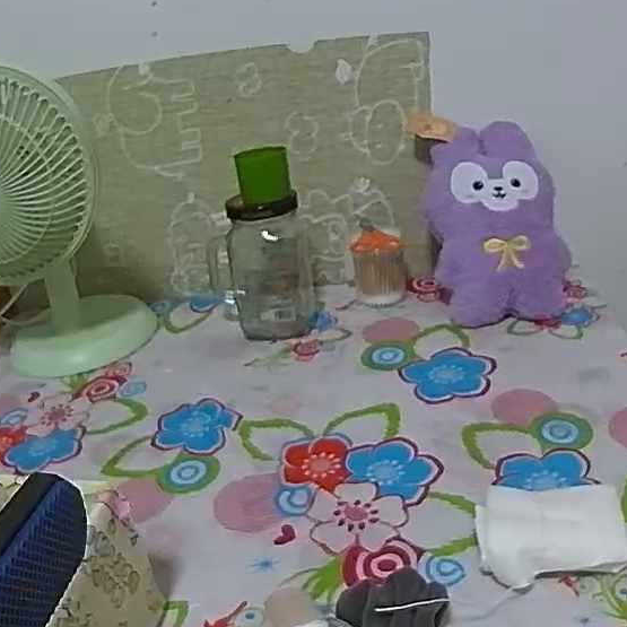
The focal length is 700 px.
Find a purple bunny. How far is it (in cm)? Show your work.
Position in the image: (494, 225)
Edges: (436, 239), (554, 216)
Apparent size = sqrt((554 - 436)^2 + (239 - 216)^2) = 120 px
Real size ≈ 12.6 cm
Distance = focal length * real size / apparent size = 700 * 12.6 / 120 = 73.5 cm
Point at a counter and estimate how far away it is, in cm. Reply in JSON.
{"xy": [267, 433], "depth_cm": 54.5}
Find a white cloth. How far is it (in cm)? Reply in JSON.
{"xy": [551, 530], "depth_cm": 37.3}
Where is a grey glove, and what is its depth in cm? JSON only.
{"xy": [392, 619], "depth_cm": 31.2}
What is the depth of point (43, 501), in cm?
9.7
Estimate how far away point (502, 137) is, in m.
0.741
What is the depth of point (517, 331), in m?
0.668
